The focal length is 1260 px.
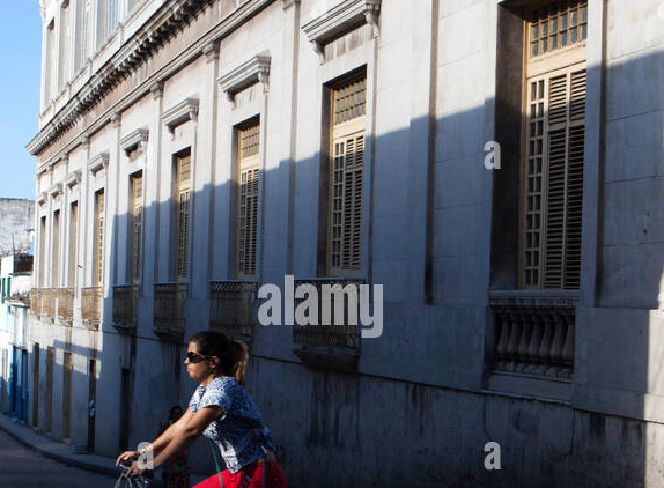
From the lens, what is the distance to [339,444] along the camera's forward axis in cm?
1704

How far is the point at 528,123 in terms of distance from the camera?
13.2 metres

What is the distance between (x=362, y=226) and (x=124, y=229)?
1662 centimetres

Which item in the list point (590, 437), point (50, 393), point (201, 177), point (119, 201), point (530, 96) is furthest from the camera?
point (50, 393)

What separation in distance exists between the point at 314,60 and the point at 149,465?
13.6 metres

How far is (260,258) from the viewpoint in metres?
20.9

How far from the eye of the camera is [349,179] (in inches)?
700

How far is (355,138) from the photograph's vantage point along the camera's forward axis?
1770 cm

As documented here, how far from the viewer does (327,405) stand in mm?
17523

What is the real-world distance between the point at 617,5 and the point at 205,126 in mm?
14542

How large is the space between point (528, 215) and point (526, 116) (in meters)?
1.03

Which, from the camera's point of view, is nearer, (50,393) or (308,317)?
(308,317)

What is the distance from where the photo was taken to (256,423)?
6288 millimetres

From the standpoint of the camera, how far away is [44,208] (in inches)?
1883

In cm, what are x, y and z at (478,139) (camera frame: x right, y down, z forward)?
(155, -110, 1353)

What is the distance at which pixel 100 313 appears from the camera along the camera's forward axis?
1352 inches

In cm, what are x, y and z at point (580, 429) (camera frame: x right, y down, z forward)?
(222, 166, 1120)

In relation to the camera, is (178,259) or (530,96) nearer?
(530,96)

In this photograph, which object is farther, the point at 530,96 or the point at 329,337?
the point at 329,337

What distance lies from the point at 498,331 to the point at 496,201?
1340 millimetres

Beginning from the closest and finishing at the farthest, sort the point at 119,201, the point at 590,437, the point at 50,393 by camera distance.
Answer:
the point at 590,437 → the point at 119,201 → the point at 50,393

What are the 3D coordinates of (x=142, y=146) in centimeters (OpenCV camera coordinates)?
(-452, -231, 3040)

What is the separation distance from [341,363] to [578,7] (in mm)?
6191
